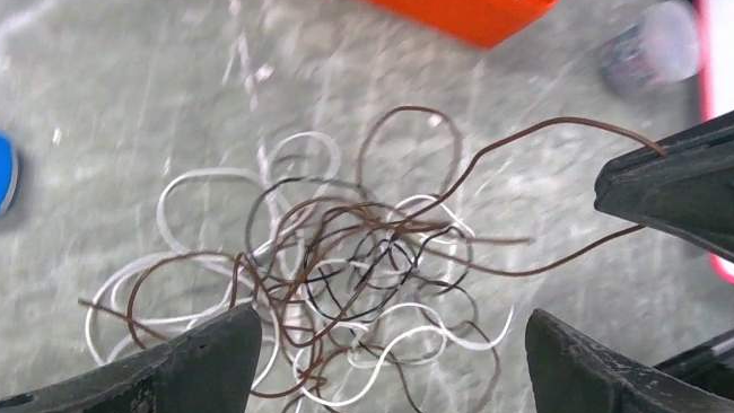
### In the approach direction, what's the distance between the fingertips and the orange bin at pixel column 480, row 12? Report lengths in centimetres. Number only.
23

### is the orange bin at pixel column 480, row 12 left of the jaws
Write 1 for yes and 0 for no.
0

